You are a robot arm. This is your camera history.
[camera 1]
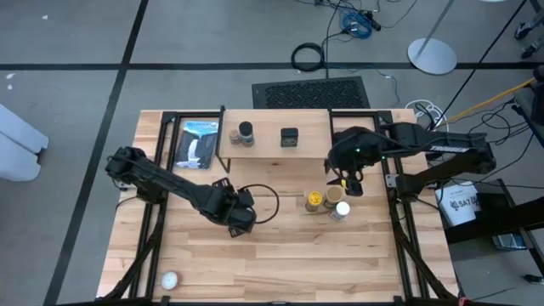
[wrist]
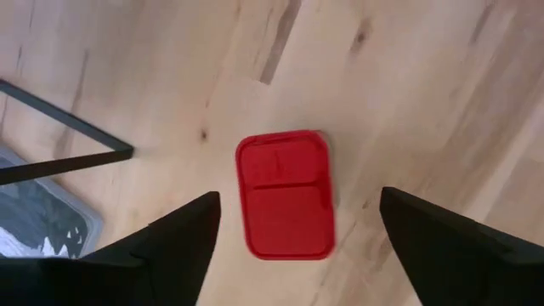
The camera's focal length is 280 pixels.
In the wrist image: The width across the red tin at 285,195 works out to 4.7 cm.
